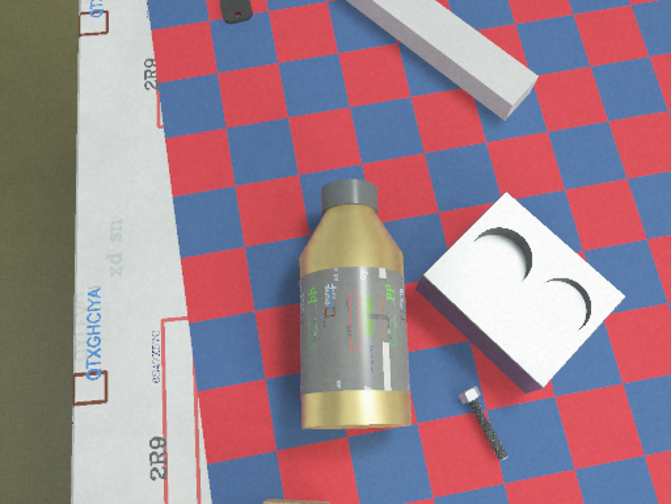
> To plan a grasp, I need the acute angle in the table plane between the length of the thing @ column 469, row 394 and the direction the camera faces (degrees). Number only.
26
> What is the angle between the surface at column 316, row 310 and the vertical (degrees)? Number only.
47
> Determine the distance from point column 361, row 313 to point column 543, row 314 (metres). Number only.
0.10
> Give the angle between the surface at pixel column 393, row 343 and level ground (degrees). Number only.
45
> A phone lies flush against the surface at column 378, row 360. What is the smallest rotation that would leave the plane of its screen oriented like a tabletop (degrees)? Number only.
23
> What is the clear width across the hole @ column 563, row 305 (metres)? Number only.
0.03
